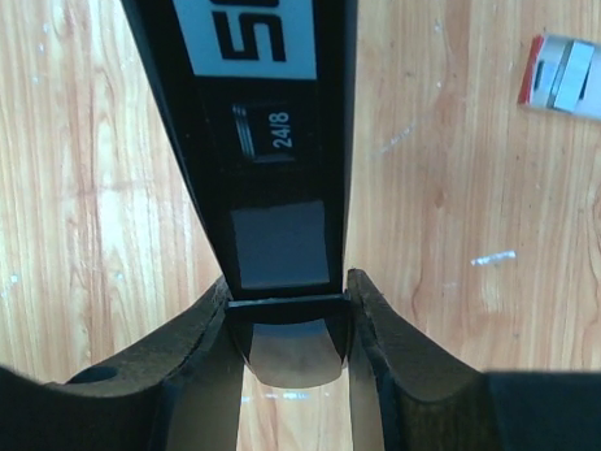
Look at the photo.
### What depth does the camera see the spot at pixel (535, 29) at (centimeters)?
26.8

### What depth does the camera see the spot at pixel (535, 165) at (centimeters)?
28.1

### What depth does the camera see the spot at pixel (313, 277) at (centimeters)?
10.6

